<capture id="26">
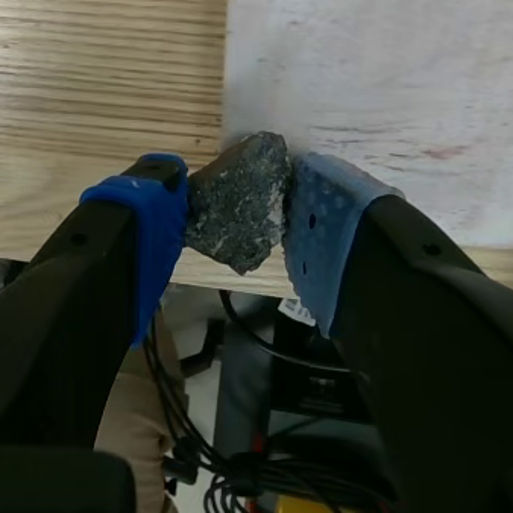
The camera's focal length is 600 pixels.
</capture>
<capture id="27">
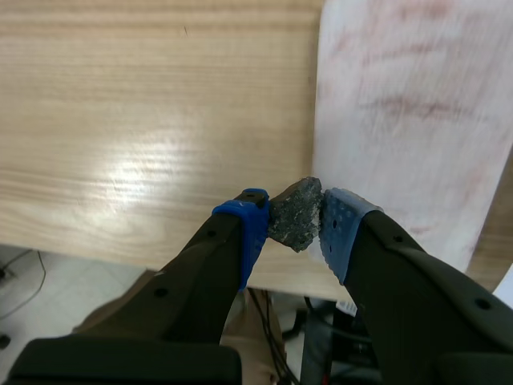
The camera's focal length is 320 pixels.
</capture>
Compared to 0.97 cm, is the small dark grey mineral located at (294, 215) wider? yes
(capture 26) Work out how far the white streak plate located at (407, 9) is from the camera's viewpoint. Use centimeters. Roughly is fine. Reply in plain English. I'd say 10 cm.
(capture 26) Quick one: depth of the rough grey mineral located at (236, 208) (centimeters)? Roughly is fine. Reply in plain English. It's roughly 14 cm from the lens.
